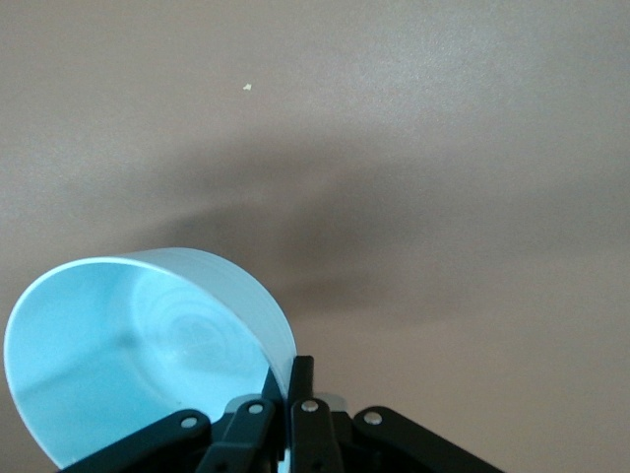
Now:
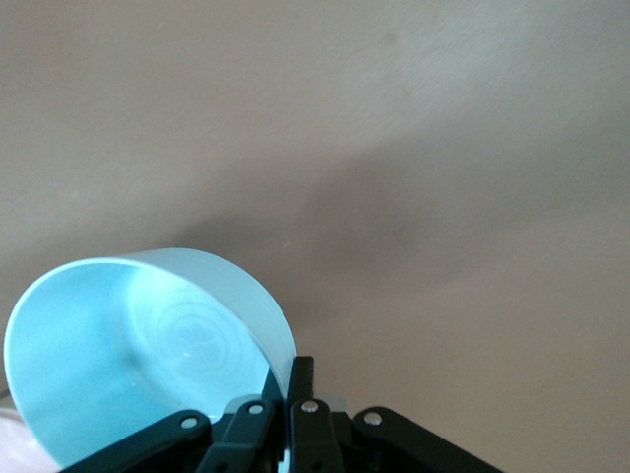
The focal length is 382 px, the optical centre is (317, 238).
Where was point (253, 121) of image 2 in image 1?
[40, 191]
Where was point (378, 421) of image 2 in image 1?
on the gripper
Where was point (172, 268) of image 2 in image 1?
moved
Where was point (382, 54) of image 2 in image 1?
[168, 146]
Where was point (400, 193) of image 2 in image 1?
hidden
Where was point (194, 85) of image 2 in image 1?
out of view
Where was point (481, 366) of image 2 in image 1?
hidden
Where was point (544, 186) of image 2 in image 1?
[328, 298]
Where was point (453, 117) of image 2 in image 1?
[239, 219]
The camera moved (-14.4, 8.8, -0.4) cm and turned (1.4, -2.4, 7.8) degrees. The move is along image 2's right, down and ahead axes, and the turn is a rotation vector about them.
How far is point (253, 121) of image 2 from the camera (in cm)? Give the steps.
Same point in image 1: (40, 191)
Lens distortion: small
Corrected for the turn = (40, 191) rotated by (-1.4, 2.4, -7.8) degrees = (61, 237)
Shift in x = 61 − 253 = -192 px
Pixels from centre = 61 − 317 = -256 px
Depth = (focal length × move right − pixels from centre × move ahead) / shift = (382 × (-14.4) − (-256) × (-0.4)) / (-192) = (-5500.8 − 102.4) / (-192) = -5603.2 / (-192) = 29.2 cm
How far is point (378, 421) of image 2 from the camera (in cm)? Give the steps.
Same point in image 1: it moves with the camera, so can't triangulate
Estimated depth ≈ 10.6 cm
